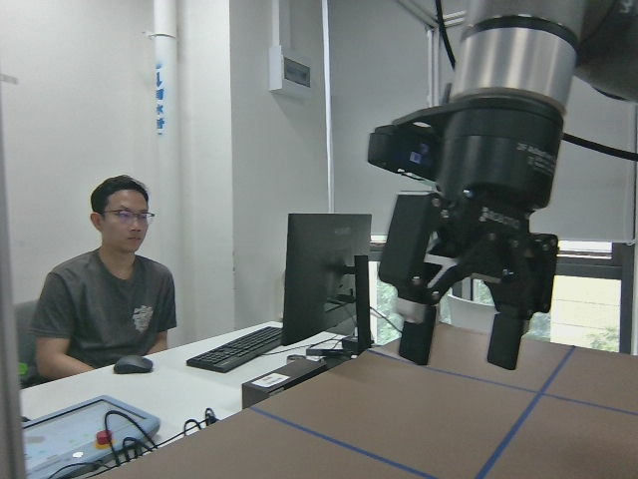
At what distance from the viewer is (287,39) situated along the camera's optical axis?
246.4 centimetres

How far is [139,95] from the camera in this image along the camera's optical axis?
7.832ft

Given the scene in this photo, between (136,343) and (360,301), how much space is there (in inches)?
30.00

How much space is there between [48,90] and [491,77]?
2305 mm

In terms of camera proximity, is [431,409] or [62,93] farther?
[62,93]

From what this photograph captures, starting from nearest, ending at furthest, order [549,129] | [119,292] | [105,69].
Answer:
[549,129] → [119,292] → [105,69]

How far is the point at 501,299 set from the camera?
1.059ft

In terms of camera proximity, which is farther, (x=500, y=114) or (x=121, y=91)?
(x=121, y=91)

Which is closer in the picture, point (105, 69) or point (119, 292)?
point (119, 292)

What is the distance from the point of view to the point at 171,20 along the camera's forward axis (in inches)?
93.27

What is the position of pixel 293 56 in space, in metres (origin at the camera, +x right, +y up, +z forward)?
(-0.137, 0.997, 2.496)

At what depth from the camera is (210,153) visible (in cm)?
231.9

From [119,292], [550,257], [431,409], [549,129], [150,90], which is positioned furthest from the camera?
[150,90]

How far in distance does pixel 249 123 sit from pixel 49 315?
1367 mm

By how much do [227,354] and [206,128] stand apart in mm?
1409

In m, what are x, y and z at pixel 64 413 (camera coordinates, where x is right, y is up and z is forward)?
(-0.506, -0.342, 0.916)

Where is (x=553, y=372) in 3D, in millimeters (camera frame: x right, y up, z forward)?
(461, -258, 907)

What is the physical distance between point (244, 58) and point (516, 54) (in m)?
2.203

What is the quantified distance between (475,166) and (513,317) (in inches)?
4.56

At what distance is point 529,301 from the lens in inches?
12.52

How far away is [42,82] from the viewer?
2.060 meters

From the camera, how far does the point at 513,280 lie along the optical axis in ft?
1.011

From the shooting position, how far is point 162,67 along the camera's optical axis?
93.37 inches
